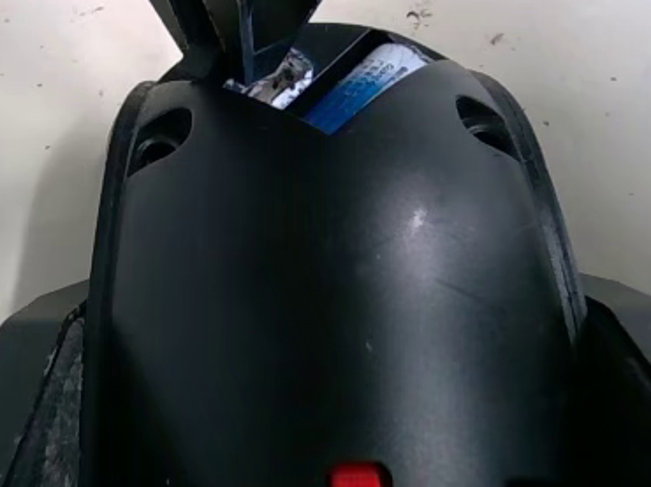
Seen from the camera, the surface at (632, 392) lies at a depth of 7.3 cm.
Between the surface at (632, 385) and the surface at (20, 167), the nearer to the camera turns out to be the surface at (632, 385).
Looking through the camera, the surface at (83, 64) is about 12.6 cm away.
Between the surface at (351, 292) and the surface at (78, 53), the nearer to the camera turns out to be the surface at (351, 292).
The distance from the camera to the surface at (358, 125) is 8.8 cm.
